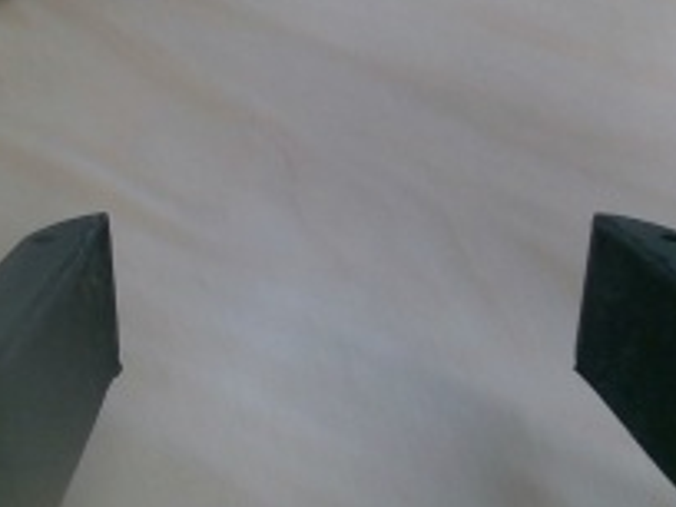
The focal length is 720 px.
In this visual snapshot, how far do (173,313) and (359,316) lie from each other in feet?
0.132

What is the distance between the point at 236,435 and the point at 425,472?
37 millimetres

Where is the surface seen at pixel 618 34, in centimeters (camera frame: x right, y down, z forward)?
(7.4, -5.8, 19.4)

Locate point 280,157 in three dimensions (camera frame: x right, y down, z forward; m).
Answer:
(-0.015, -0.024, 0.175)

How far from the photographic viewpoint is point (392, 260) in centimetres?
16.2

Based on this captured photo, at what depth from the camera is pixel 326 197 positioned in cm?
17.0

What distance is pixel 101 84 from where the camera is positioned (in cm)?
18.7

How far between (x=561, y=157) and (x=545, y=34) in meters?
0.040

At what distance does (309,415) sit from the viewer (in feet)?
0.477

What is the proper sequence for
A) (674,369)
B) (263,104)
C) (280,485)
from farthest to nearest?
(263,104) > (280,485) > (674,369)

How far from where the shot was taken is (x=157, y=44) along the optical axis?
0.194m

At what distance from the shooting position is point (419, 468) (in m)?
0.141

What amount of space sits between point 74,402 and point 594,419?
10.3 cm

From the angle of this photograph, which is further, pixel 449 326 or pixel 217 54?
pixel 217 54

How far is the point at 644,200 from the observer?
0.169 metres

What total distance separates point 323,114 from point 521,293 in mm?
66

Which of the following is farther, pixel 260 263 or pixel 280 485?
pixel 260 263

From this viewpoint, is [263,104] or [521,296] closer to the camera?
[521,296]

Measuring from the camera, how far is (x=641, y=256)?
0.089m

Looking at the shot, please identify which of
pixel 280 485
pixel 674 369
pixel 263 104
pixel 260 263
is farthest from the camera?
pixel 263 104

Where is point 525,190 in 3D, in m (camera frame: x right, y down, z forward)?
(0.043, -0.015, 0.171)

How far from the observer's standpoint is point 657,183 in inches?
6.74

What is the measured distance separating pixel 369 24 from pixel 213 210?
0.071 meters
